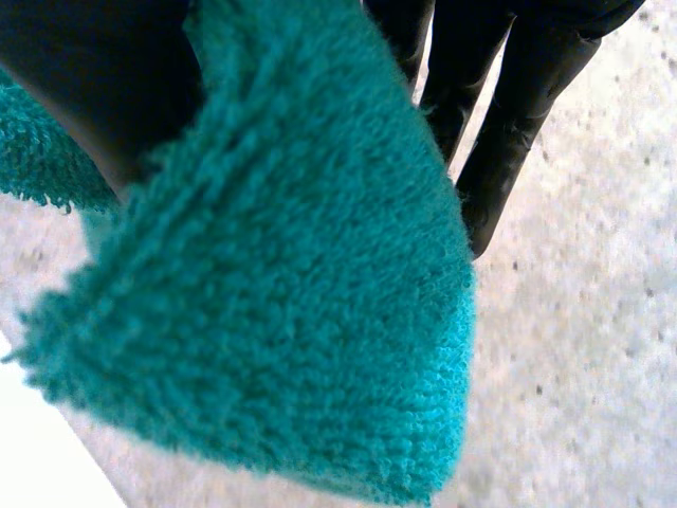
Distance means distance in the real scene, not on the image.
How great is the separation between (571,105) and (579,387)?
1.097ft

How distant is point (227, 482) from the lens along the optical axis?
1.355ft

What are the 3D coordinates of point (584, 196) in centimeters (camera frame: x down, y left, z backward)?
(-6.3, -29.1, -48.3)

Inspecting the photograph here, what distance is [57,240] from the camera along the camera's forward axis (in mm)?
469

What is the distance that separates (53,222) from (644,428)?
0.68 m

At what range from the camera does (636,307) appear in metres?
0.45

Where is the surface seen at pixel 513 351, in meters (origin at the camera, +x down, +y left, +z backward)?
(0.108, -0.190, -0.442)

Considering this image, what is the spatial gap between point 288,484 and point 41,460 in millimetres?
221

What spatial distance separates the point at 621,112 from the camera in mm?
508

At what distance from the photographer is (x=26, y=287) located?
1.500 feet

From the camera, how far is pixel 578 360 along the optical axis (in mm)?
440

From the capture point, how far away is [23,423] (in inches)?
14.79

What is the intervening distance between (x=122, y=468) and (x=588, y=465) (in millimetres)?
470

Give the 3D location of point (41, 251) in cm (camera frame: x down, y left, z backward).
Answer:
(0.1, 33.1, -46.7)

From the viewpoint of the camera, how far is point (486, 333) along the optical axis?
0.45 meters

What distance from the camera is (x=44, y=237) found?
470 millimetres

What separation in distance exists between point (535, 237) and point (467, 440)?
0.766ft

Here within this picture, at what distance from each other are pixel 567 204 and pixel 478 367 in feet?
0.71
